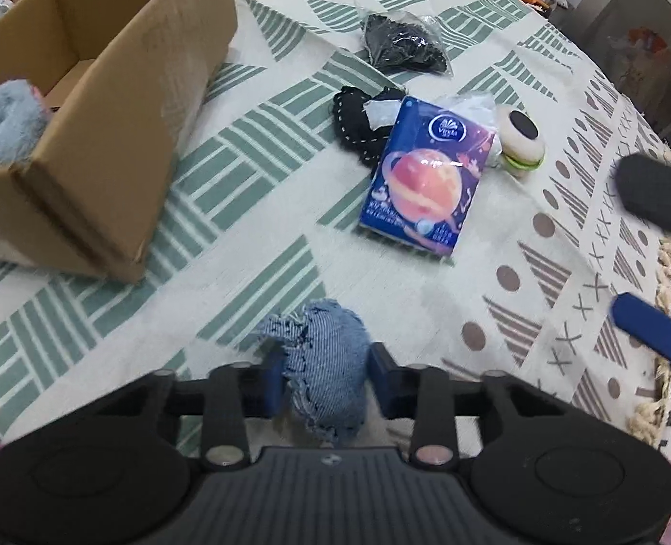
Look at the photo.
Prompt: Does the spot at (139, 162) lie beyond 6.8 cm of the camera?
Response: yep

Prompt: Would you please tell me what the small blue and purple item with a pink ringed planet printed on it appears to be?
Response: A small pack of tissues

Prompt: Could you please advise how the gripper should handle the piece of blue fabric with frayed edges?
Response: Please close the jaws gently around its thicker middle, keeping the loose frayed threads from snagging as you lift.

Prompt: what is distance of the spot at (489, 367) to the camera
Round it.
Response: ~18 cm

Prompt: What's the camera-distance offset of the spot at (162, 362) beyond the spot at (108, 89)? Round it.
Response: ~5 cm

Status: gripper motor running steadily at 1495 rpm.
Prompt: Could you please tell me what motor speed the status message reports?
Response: The status message reports a gripper motor speed of 1495 rpm.

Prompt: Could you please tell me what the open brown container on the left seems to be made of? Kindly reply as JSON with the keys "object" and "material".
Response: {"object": "open brown container", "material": "cardboard"}

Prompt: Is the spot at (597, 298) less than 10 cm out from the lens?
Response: nope

